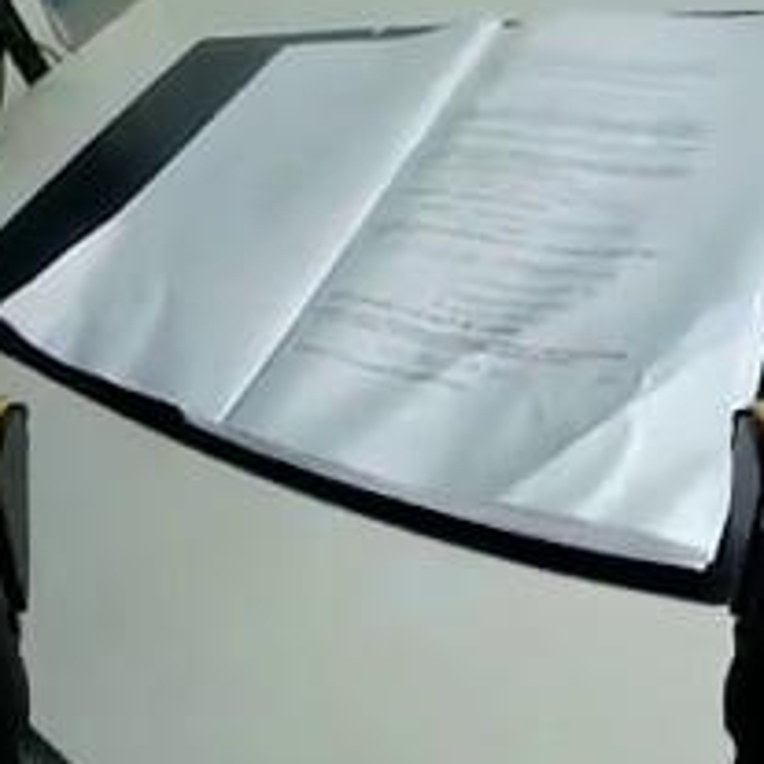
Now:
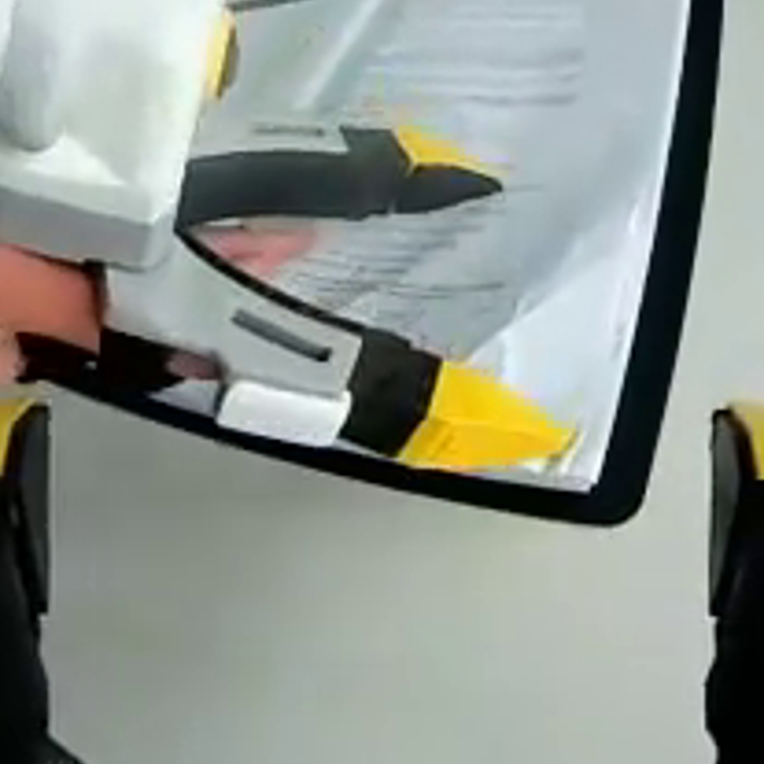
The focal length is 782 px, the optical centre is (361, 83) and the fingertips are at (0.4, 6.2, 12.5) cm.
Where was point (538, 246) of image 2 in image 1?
[657, 318]
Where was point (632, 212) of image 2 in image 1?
[753, 292]
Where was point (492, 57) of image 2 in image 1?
[602, 121]
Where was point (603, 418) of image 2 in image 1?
[720, 498]
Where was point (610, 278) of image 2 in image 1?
[732, 357]
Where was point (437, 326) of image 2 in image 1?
[555, 392]
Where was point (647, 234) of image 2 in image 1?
out of view
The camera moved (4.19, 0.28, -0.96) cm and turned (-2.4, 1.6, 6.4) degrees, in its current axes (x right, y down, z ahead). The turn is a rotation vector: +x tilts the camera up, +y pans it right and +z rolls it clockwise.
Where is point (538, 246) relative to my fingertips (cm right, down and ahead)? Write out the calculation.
Match in image 1: (657, 318)
Lens distortion: too large to triangulate
Estimated depth ≈ 26.3 cm
Right of the camera ≈ 6.2 cm
Down from the camera ≈ 5.7 cm
From the fingertips = (right, down, depth) - fingertips = (6.2, 5.7, 26.3) - (0.4, 6.2, 12.5) = (5.8, -0.5, 13.8) cm
Would the fingertips close on that exact spot? no
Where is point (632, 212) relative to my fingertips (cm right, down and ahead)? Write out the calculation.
Match in image 1: (753, 292)
Lens distortion: too large to triangulate
Estimated depth ≈ 25.4 cm
Right of the camera ≈ 9.3 cm
Down from the camera ≈ 4.4 cm
From the fingertips = (right, down, depth) - fingertips = (9.3, 4.4, 25.4) - (0.4, 6.2, 12.5) = (8.9, -1.8, 12.9) cm
Would the fingertips close on that exact spot? no
